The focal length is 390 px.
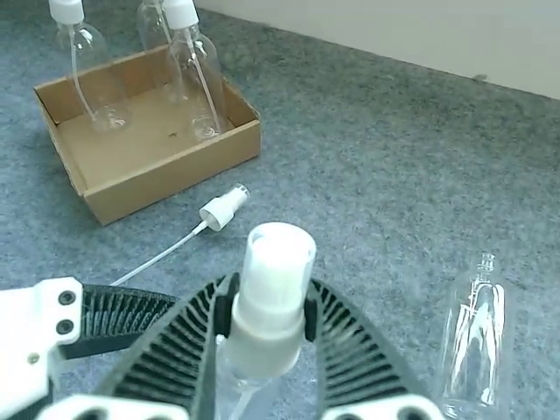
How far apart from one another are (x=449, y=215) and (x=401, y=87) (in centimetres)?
16.8

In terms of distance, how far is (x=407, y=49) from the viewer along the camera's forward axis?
0.451 metres

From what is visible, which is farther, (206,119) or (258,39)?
(258,39)

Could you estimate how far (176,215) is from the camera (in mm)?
327

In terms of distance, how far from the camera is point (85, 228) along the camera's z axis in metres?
0.318

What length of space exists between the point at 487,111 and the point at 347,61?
161 millimetres

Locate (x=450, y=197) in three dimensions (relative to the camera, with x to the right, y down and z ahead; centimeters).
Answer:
(13.9, -1.1, 34.4)

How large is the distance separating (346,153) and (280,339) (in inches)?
10.88

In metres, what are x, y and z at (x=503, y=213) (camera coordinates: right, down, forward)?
(0.180, 0.002, 0.335)

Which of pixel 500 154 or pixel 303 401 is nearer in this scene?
pixel 303 401

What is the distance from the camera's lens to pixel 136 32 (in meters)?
0.484

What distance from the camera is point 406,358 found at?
0.264 meters

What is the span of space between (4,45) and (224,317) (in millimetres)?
522

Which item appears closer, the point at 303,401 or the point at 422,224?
the point at 303,401

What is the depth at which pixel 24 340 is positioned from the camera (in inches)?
4.95

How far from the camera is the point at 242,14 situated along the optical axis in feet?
1.662

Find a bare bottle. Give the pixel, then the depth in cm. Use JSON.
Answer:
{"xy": [472, 336], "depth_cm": 27.4}

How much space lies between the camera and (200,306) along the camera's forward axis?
11.0 cm
